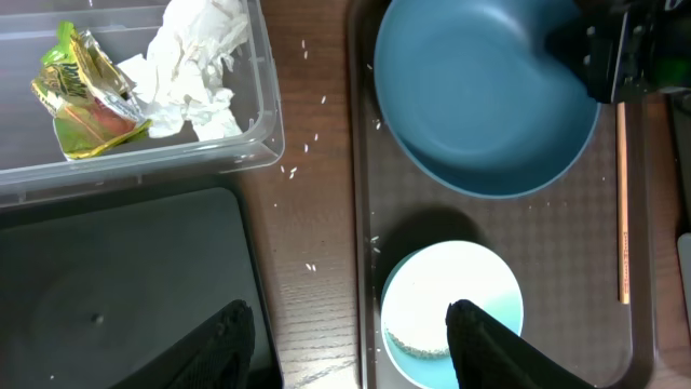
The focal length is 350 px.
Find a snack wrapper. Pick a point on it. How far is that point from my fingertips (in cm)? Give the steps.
Where the fingertips would meet: pixel (345, 319), depth ≈ 9.5 cm
Snack wrapper: pixel (80, 86), depth ≈ 25.1 cm
Ahead = object depth − fingertip depth = 25.1 − 9.5 = 15.6 cm
Right of the fingertips ≈ -19.3 cm
Down from the fingertips ≈ -11.2 cm
Straight-line distance = √(ahead² + right² + down²) = √(15.6² + (-19.3)² + (-11.2)²) = 27.2 cm
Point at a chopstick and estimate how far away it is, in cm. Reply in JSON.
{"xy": [622, 165], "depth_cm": 35.7}
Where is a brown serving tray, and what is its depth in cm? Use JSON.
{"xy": [547, 230], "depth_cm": 34.3}
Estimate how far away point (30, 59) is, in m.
0.270
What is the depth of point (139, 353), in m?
0.278
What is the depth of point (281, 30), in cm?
30.4
